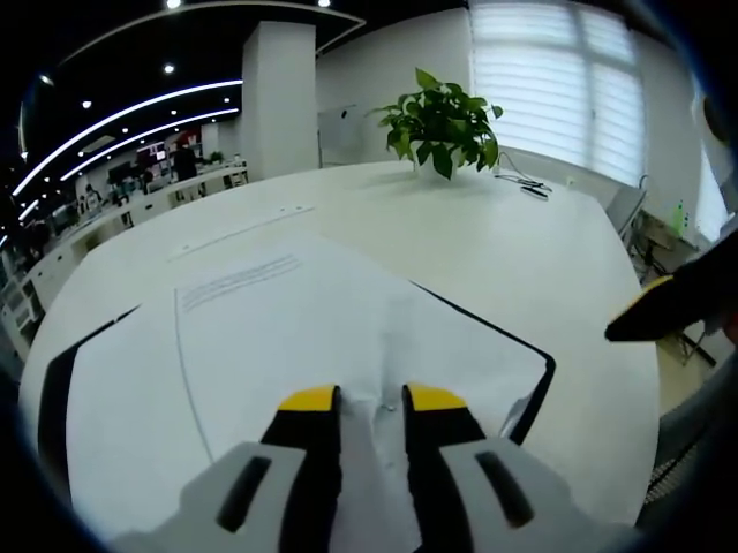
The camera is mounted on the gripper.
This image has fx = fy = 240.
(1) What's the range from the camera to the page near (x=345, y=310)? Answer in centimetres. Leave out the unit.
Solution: 17.4
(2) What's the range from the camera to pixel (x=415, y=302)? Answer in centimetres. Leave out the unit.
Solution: 18.0
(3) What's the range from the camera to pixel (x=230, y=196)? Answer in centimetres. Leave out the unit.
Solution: 66.0
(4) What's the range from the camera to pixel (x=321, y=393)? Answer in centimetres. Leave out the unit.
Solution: 9.5
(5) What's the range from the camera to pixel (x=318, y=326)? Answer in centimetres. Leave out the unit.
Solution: 16.0
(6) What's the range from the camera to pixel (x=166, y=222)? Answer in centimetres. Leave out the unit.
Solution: 49.4
